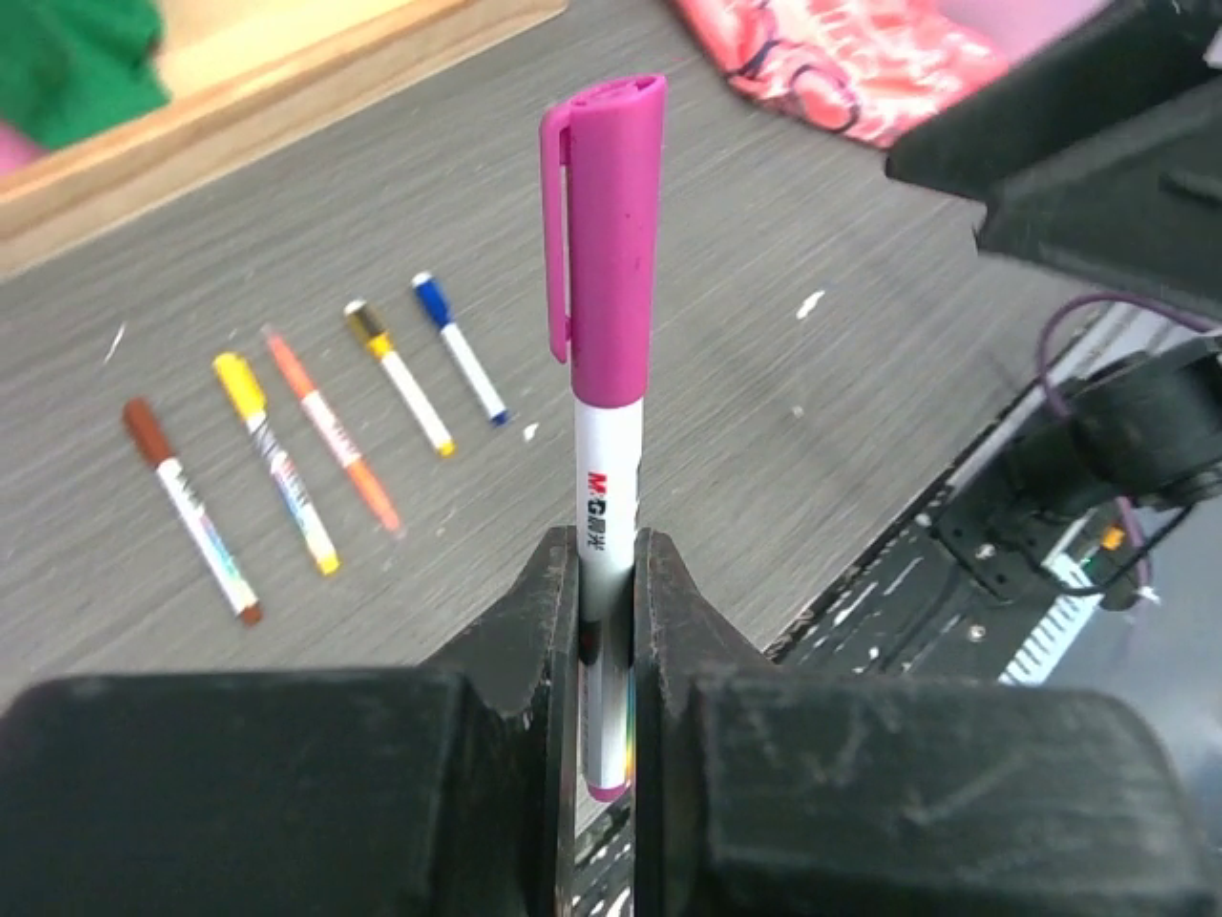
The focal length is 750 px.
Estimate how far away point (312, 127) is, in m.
0.501
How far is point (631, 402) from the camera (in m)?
0.104
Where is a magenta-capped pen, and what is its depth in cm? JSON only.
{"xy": [600, 138], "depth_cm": 8.3}
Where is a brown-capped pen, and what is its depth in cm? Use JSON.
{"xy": [142, 425], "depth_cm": 39.9}
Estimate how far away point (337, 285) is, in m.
0.466
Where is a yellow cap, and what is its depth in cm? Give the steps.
Location: (235, 373)
Edge pixels: (225, 354), (254, 413)
Size in the image = sqrt((254 - 225)**2 + (413 - 354)**2) = 66 px
Physical size ~ 3.9 cm
Depth = focal length * physical size / size in the image = 750 * 3.9 / 66 = 44.3 cm
